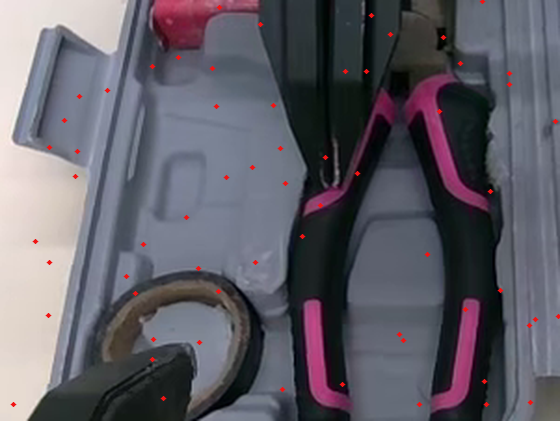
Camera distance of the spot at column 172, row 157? 23.3cm
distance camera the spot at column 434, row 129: 19.7cm
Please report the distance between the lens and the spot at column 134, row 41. 24.3cm
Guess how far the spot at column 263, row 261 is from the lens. 19.7cm
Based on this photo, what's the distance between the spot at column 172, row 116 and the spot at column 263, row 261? 6.6cm
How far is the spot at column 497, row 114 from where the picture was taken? 19.8cm
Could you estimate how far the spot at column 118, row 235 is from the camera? 21.5cm
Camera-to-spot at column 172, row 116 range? 23.9cm
